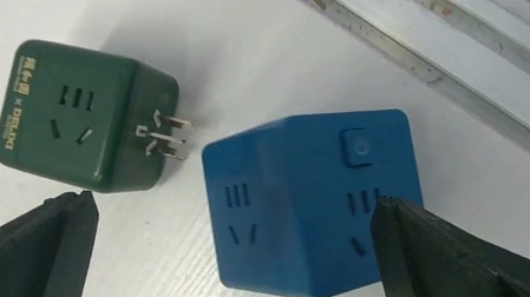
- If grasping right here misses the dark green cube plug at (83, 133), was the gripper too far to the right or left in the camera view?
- right
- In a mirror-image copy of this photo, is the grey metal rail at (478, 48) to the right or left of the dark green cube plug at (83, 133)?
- left
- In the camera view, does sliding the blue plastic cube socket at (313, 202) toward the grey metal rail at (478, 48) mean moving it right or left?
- right
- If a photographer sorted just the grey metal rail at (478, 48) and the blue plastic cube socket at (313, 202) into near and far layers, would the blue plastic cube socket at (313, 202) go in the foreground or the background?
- the foreground
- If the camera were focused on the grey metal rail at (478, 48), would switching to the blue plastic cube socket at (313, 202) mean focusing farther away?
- no
